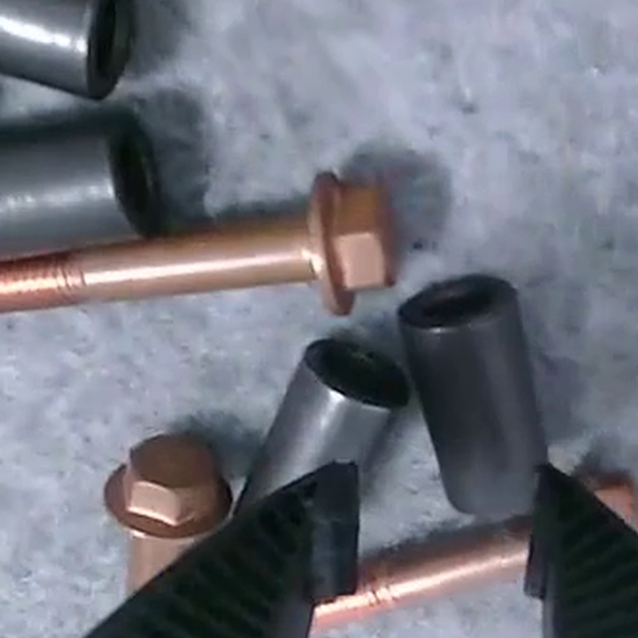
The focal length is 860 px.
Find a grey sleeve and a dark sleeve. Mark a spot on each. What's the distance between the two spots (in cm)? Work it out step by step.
Grey sleeve: pixel (319, 425), depth: about 13.5 cm
Dark sleeve: pixel (475, 394), depth: about 13.2 cm
Gap in the image plane: about 2.5 cm
Depth gap = 13.5 - 13.2 = 0.3 cm
Straight-line distance = sqrt(gap in the image plane^2 + depth gap^2) = sqrt(2.5^2 + 0.3^2) = 2.5 cm
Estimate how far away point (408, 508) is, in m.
0.16
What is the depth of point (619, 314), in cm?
14.3
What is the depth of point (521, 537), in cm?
14.9
